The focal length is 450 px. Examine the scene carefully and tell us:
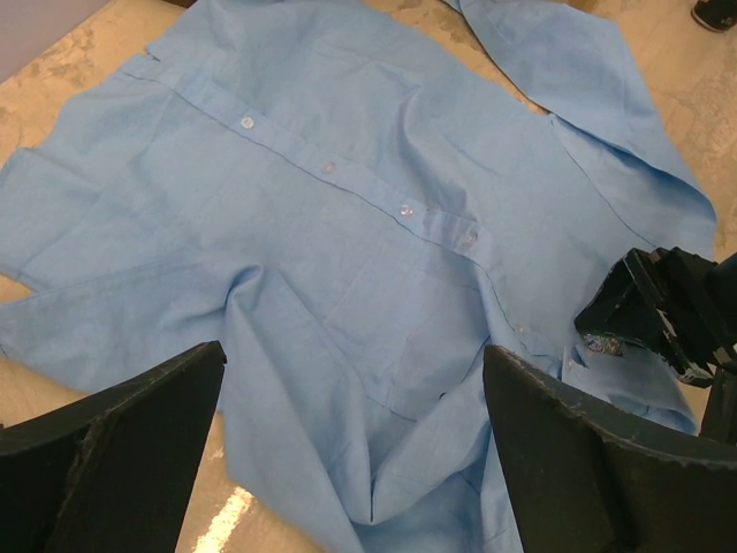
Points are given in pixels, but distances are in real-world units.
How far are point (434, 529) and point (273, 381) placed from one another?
5.78 inches

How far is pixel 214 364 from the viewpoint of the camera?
14.0 cm

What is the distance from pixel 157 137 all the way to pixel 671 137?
0.535m

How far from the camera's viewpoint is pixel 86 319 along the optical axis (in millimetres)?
305

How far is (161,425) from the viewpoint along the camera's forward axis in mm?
105

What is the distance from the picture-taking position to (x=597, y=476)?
2.94 inches

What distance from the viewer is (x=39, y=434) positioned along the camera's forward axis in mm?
75

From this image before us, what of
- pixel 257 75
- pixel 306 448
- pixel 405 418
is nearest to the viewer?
pixel 306 448

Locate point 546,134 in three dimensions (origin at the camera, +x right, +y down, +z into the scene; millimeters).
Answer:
(178, -152, 465)

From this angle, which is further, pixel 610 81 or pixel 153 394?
pixel 610 81

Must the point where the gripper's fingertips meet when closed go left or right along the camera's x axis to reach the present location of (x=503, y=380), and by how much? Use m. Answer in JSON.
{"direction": "right", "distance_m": 0.044}

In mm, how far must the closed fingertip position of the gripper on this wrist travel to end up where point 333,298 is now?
226

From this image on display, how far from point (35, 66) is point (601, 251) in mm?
572

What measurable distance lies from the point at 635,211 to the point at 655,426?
0.423 meters

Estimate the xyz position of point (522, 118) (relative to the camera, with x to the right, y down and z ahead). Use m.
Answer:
(0.154, -0.170, 0.468)

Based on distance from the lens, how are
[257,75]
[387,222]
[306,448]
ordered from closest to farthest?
[306,448], [387,222], [257,75]

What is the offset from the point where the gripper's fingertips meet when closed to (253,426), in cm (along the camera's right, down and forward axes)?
(-7.3, 7.4, 15.1)

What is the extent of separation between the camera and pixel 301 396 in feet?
1.081

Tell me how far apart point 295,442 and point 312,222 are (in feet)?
0.616

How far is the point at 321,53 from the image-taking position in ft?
1.511

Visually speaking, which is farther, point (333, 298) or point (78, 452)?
point (333, 298)

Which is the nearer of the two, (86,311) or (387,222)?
(86,311)

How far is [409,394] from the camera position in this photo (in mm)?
343

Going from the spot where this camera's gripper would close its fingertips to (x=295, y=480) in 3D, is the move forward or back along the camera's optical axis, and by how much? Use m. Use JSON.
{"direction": "forward", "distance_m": 0.136}

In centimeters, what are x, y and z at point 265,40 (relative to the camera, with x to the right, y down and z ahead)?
(-10.9, -23.6, 43.9)

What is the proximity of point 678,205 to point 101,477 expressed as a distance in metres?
0.521

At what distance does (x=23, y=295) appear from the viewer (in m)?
0.349
